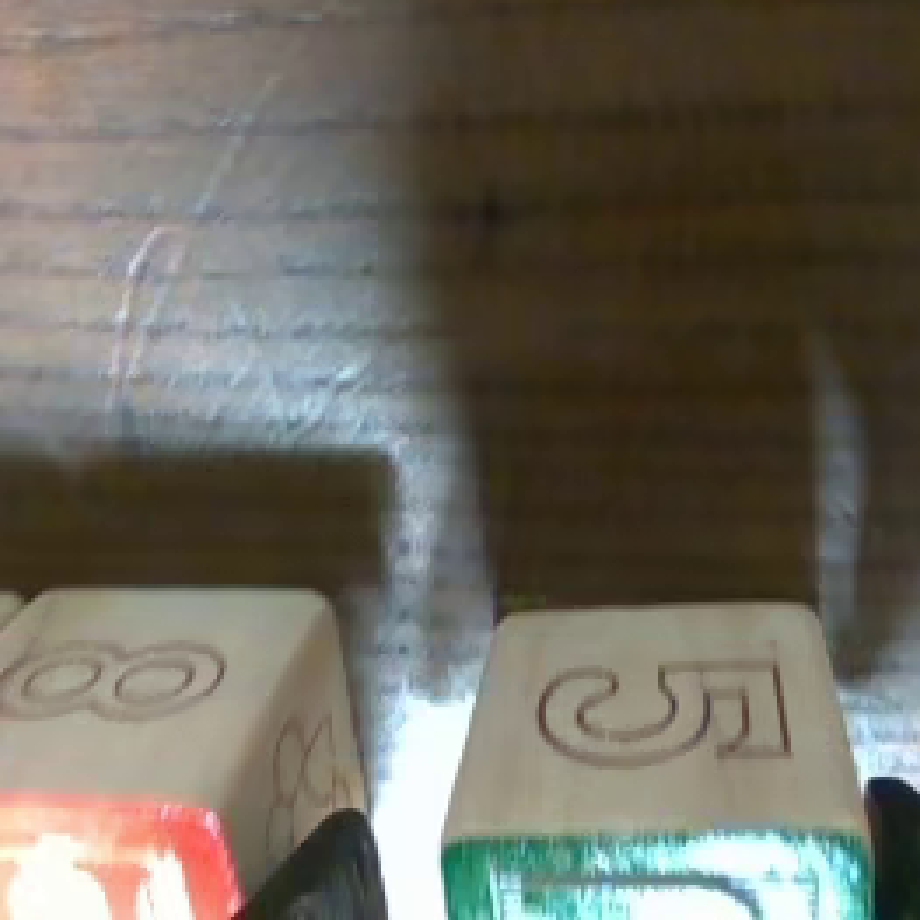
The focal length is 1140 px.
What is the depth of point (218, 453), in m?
0.101
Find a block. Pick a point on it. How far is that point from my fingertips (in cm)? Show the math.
Where the fingertips would meet: at (588, 897), depth ≈ 9.5 cm
Block: at (659, 865), depth ≈ 7.8 cm
Forward = object depth - fingertip depth = 7.8 - 9.5 = -1.7 cm
Right of the fingertips ≈ 0.5 cm
Down from the fingertips ≈ -0.8 cm
Total distance = sqrt(forward^2 + right^2 + down^2) = sqrt((-1.7)^2 + 0.5^2 + (-0.8)^2) = 1.9 cm
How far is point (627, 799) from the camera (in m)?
0.081
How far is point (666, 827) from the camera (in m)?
0.078
